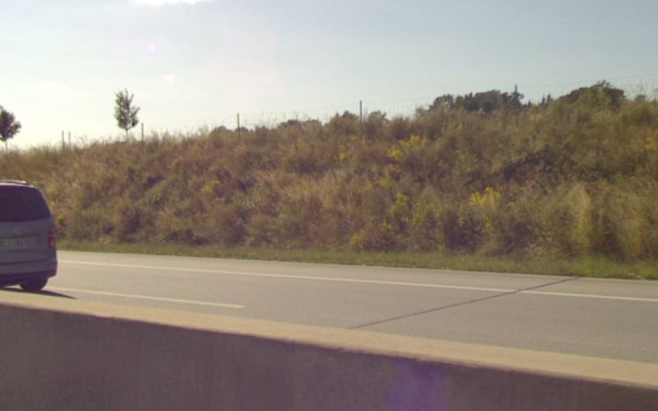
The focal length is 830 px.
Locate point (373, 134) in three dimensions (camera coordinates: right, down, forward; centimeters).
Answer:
(131, -215, 2613)

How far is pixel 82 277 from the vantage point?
8.77 metres

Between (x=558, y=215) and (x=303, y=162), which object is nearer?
(x=558, y=215)

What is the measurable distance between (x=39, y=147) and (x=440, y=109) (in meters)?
20.2

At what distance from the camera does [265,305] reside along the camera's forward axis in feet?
34.2

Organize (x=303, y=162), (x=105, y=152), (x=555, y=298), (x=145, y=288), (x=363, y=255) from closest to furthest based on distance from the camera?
(x=145, y=288), (x=555, y=298), (x=363, y=255), (x=303, y=162), (x=105, y=152)

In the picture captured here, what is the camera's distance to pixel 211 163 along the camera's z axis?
28735 mm

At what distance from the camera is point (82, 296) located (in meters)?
8.74

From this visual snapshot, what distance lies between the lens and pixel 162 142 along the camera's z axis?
1245 inches

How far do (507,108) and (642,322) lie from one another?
15.4m

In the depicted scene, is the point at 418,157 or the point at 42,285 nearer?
the point at 42,285

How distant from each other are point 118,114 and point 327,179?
19.7 metres

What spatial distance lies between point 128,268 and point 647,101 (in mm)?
17219

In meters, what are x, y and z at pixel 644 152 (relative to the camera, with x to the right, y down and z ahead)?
(7.20, -1.21, 20.21)

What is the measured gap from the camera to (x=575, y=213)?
63.0ft

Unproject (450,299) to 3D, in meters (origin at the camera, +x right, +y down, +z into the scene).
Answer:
(1.56, 1.20, 11.22)

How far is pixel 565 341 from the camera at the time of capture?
7.90 meters

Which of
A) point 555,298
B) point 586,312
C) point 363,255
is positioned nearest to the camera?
point 586,312

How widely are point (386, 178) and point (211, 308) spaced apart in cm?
1429

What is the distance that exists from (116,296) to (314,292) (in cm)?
412

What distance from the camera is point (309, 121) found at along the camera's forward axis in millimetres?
28103

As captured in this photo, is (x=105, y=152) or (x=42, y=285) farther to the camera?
(x=105, y=152)

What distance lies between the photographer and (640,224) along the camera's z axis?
58.5 ft
